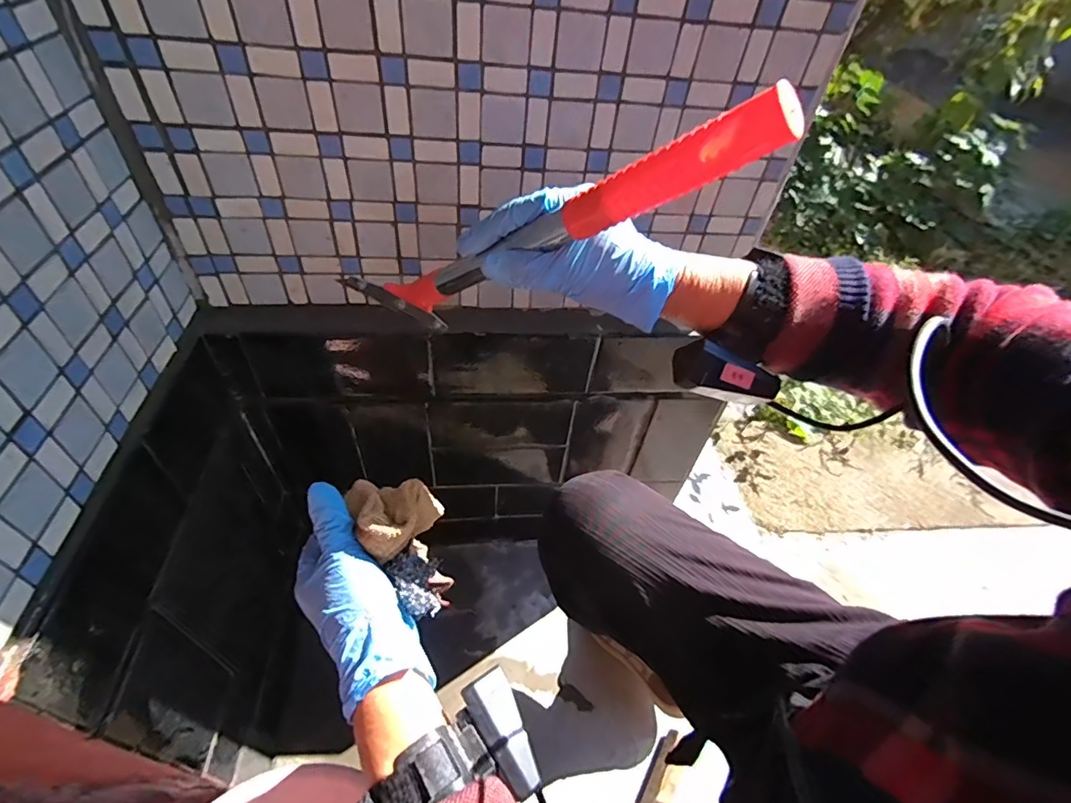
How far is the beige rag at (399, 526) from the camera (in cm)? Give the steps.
Opposite edges: (355, 537), (423, 482)
Physical size ~ 6.5 cm
Size in pixels = sqrt((423 - 355)**2 + (537 - 482)**2) = 87 px
Focal length ~ 500 px
Distance = focal length * physical size / size in pixels = 500 * 6.5 / 87 = 37.4 cm
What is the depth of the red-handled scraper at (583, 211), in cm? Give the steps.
Opposite edges: (378, 303), (803, 113)
Physical size ~ 30.7 cm
Size in pixels = sqrt((803 - 378)**2 + (303 - 113)**2) = 466 px
Distance = focal length * physical size / size in pixels = 500 * 30.7 / 466 = 32.9 cm
